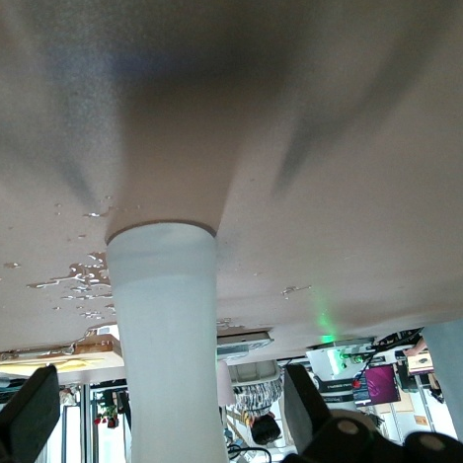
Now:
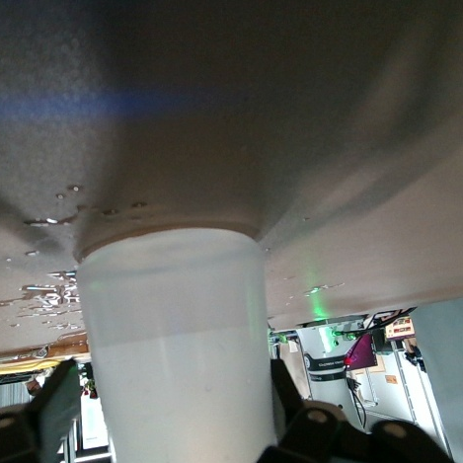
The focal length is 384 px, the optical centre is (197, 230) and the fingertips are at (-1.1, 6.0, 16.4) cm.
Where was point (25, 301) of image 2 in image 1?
[69, 280]
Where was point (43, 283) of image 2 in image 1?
[84, 263]
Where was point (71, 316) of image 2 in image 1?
[98, 302]
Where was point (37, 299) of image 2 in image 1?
[76, 279]
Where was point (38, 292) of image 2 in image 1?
[79, 271]
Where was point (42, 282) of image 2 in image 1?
[84, 262]
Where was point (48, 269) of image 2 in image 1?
[89, 250]
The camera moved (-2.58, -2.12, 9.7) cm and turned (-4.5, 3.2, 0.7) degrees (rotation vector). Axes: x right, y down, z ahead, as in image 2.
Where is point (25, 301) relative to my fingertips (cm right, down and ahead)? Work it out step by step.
In image 1: (69, 280)
Lens distortion: small
With the camera's turn undone = (69, 280) rotated by (4.5, -3.2, -0.7) degrees = (46, 252)
Parallax in y = 252 - 301 = -49 px
Pixels from centre = 252 - 230 = 22 px
Depth = (focal length · move down - pixels from centre · move ahead) / parallax = (384 · (-2.12) - 22 · 9.7) / (-49) = (-814.08 - 213.4) / (-49) = -1027.48 / (-49) = 21.0 cm
Right of the camera = (x - centre x) · depth / focal length = (25 - 197) · 21.0 / 384 = -9.4 cm
Down from the camera = (y - centre y) · depth / focal length = (301 - 230) · 21.0 / 384 = 3.9 cm
Offset = (right, down, depth) - fingertips = (-9.4, 3.9, 21.0) - (-1.1, 6.0, 16.4) = (-8.3, -2.1, 4.6) cm
Is that point where the fingertips would close? no
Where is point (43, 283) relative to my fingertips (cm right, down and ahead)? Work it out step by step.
In image 1: (84, 263)
Lens distortion: small
With the camera's turn undone = (84, 263) rotated by (4.5, -3.2, -0.7) degrees = (61, 235)
Parallax in y = 235 - 283 = -48 px
Pixels from centre = 235 - 230 = 5 px
Depth = (focal length · move down - pixels from centre · move ahead) / parallax = (384 · (-2.12) - 5 · 9.7) / (-48) = (-814.08 - 48.5) / (-48) = -862.58 / (-48) = 18.0 cm
Right of the camera = (x - centre x) · depth / focal length = (43 - 197) · 18.0 / 384 = -7.2 cm
Down from the camera = (y - centre y) · depth / focal length = (283 - 230) · 18.0 / 384 = 2.5 cm
Offset = (right, down, depth) - fingertips = (-7.2, 2.5, 18.0) - (-1.1, 6.0, 16.4) = (-6.1, -3.5, 1.6) cm
Is that point where the fingertips would close? no
